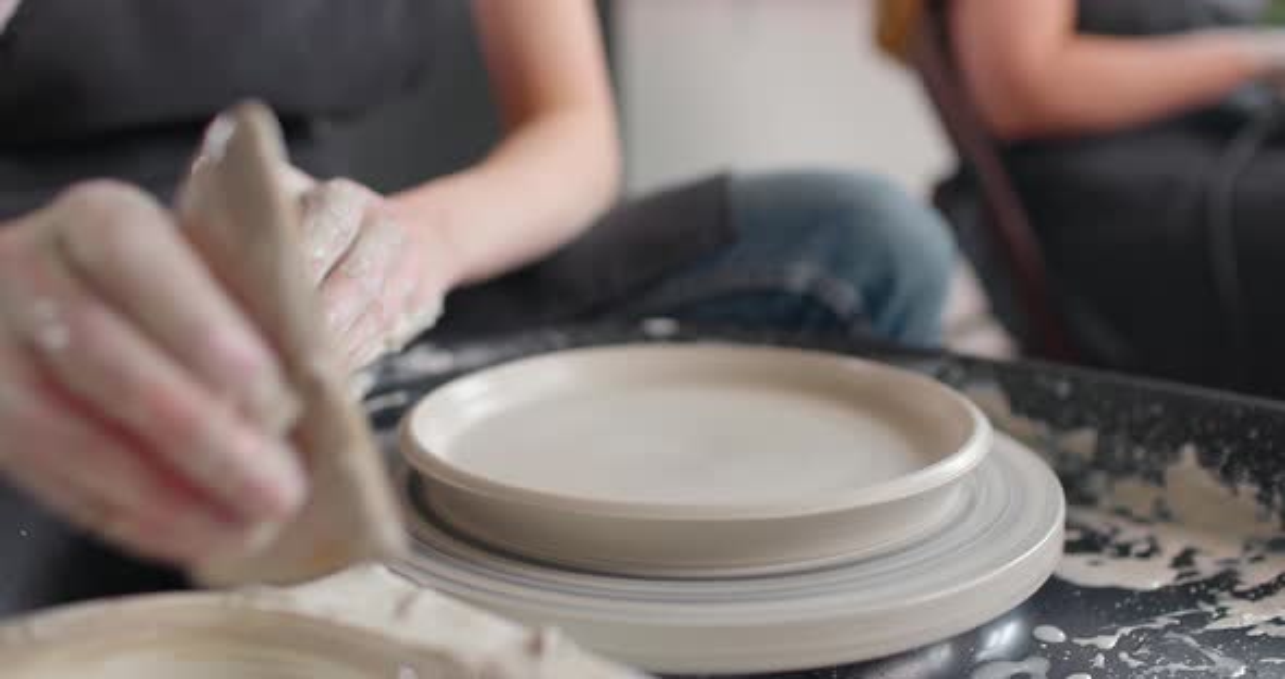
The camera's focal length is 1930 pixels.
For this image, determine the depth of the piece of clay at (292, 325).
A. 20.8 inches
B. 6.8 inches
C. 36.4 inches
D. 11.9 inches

A.

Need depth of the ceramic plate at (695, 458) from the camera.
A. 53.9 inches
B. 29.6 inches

B.

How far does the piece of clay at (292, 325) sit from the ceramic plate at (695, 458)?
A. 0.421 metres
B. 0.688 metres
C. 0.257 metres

C.

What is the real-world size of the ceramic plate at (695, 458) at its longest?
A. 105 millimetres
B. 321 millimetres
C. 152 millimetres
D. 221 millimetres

D.

